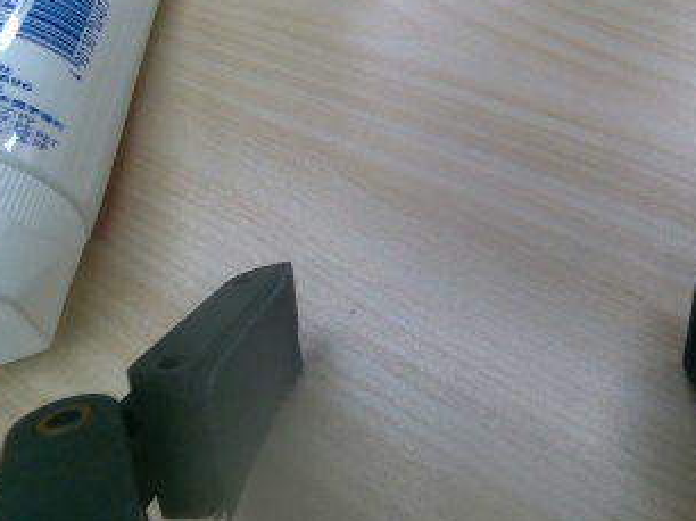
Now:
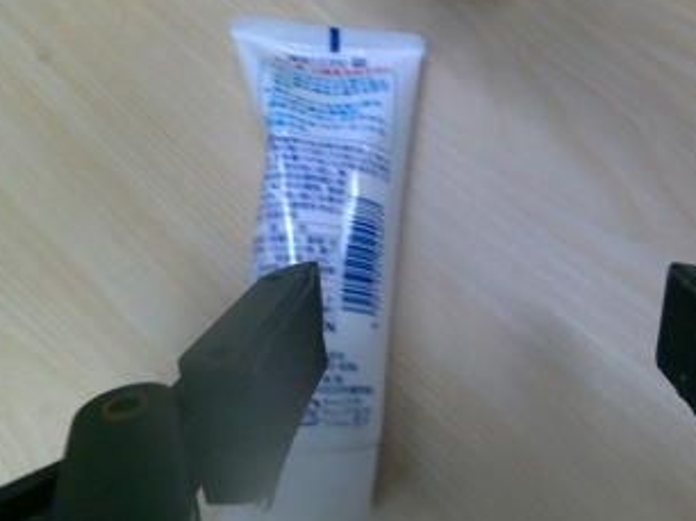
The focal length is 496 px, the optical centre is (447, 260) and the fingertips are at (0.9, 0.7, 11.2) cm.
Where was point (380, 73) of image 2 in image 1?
out of view
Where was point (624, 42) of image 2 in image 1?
out of view
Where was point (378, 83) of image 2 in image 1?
out of view
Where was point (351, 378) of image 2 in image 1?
[18, 93]
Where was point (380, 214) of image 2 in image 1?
[102, 0]
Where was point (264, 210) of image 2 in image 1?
out of view
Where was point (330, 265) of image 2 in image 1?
[11, 3]
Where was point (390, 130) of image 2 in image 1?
out of view
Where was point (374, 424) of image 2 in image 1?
[57, 163]
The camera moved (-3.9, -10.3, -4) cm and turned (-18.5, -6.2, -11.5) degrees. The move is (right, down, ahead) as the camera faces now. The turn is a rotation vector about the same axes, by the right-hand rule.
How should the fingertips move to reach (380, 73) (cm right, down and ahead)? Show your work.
Same point in image 1: out of view, so can't triangulate
Depth by eye ≈ 15.9 cm
Right of the camera = (x - centre x) × depth / focal length = (380 - 447) × 15.9 / 496 = -2.1 cm
Down from the camera = (y - centre y) × depth / focal length = (73 - 260) × 15.9 / 496 = -6.0 cm
Offset = (right, down, depth) - fingertips = (-2.1, -6.0, 15.9) - (0.9, 0.7, 11.2) = (-3.0, -6.7, 4.7) cm
Is that point where the fingertips would close? no
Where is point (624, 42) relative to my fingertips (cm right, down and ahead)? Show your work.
Same point in image 1: out of view, so can't triangulate
Depth by eye ≈ 17.1 cm
Right of the camera = (x - centre x) × depth / focal length = (624 - 447) × 17.1 / 496 = 6.1 cm
Down from the camera = (y - centre y) × depth / focal length = (42 - 260) × 17.1 / 496 = -7.5 cm
Offset = (right, down, depth) - fingertips = (6.1, -7.5, 17.1) - (0.9, 0.7, 11.2) = (5.2, -8.2, 5.9) cm
Is that point where the fingertips would close? no
